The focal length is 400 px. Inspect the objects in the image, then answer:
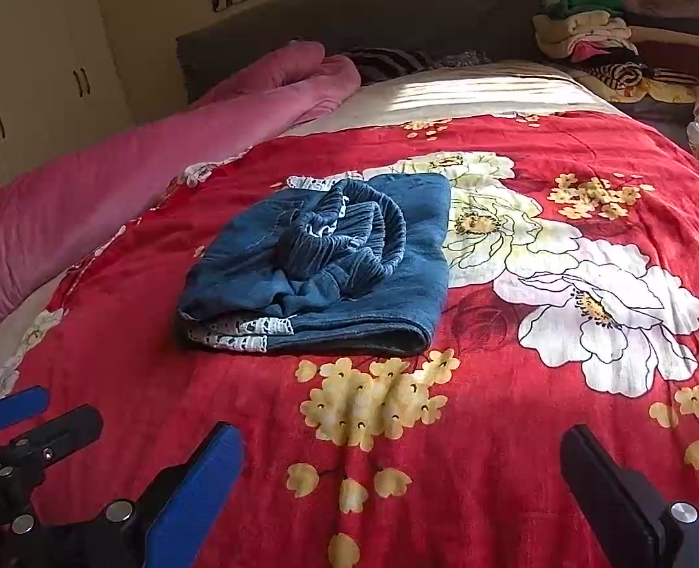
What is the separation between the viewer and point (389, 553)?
141 mm

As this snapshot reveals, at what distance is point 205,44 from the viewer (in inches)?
80.97

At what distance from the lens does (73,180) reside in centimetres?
63.8

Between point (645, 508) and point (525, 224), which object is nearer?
point (645, 508)

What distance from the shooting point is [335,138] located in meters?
0.690

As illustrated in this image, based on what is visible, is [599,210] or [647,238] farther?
[599,210]

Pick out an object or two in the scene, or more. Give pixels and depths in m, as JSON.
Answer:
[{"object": "rolled pink quilt", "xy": [115, 184], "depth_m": 0.683}, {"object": "bunched elastic waistband", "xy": [341, 243], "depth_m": 0.256}]

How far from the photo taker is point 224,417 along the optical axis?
227mm

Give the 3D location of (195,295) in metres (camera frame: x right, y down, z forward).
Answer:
(-0.102, 0.006, 0.249)

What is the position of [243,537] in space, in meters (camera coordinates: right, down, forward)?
(-0.058, 0.124, 0.163)

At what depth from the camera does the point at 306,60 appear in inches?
56.42

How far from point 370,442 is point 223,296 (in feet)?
0.415

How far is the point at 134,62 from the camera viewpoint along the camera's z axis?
92.20 inches

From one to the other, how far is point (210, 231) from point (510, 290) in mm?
358

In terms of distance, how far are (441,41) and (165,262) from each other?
6.157 feet

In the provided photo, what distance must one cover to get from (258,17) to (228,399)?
8.005 ft

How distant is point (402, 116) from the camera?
83.0cm

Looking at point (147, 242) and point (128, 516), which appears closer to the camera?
point (128, 516)
